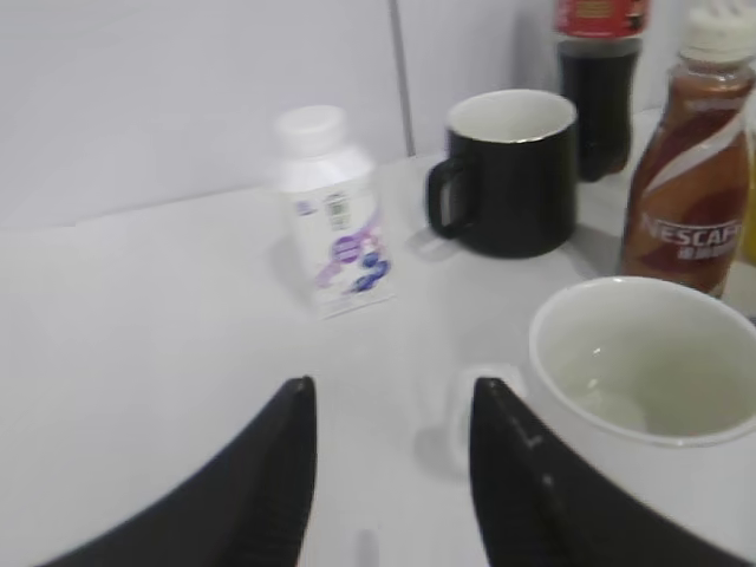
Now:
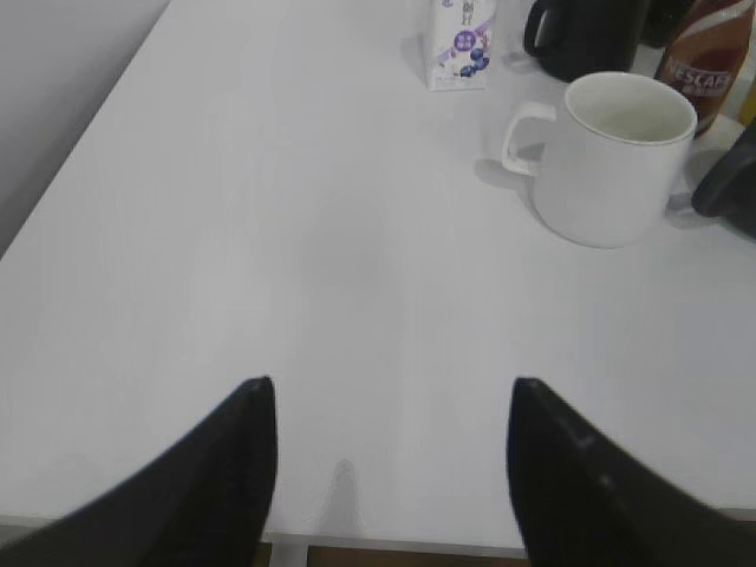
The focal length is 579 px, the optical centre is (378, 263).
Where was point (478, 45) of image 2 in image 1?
[368, 249]
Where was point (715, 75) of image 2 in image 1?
[720, 227]
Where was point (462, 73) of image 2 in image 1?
[357, 288]
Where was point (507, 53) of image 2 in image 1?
[411, 234]
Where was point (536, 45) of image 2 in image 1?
[446, 223]
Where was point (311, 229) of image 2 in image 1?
out of view
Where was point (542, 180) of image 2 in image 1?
hidden
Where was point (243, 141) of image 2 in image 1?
[23, 505]
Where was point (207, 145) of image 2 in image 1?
out of view
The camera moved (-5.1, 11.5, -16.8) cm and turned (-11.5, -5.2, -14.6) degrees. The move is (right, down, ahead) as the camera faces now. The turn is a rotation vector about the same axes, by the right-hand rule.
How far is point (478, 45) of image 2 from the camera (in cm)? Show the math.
Match in image 1: (368, 249)
Lens distortion: small
Corrected for the turn = (368, 249) rotated by (11.5, 5.2, 14.6) degrees = (440, 136)
Shift in y = 136 − 45 = 91 px
Pixels from centre = 136 − 263 = -127 px
Depth = (focal length × move down − pixels from centre × move ahead) / shift = (579 × 11.5 − (-127) × (-16.8)) / 91 = (6658.5 − 2133.6) / 91 = 4524.9 / 91 = 49.7 cm
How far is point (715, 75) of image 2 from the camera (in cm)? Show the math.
Match in image 1: (720, 227)
Lens distortion: small
Corrected for the turn = (720, 227) rotated by (11.5, 5.2, 14.6) degrees = (815, 206)
Shift in y = 206 − 75 = 131 px
Pixels from centre = 206 − 263 = -57 px
Depth = (focal length × move down − pixels from centre × move ahead) / shift = (579 × 11.5 − (-57) × (-16.8)) / 131 = (6658.5 − 957.6) / 131 = 5700.9 / 131 = 43.5 cm
